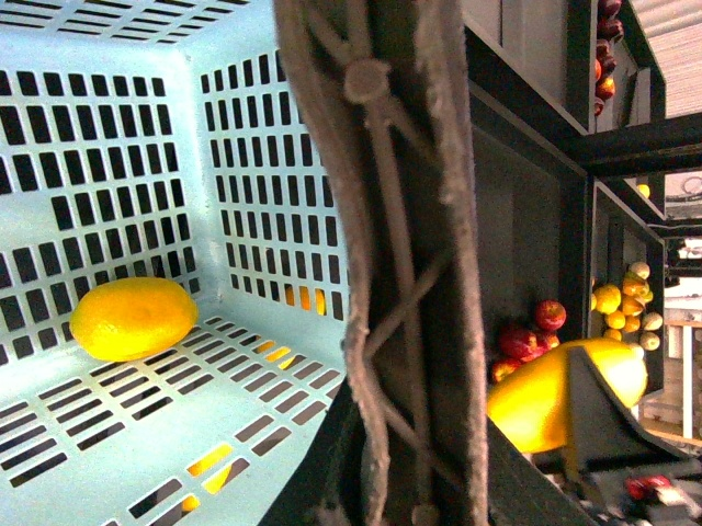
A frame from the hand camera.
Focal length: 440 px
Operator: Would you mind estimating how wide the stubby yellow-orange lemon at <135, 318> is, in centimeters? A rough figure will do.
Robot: 5
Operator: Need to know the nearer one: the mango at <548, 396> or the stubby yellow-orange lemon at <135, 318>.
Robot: mango
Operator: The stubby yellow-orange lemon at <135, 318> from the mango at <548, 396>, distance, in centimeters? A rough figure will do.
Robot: 24
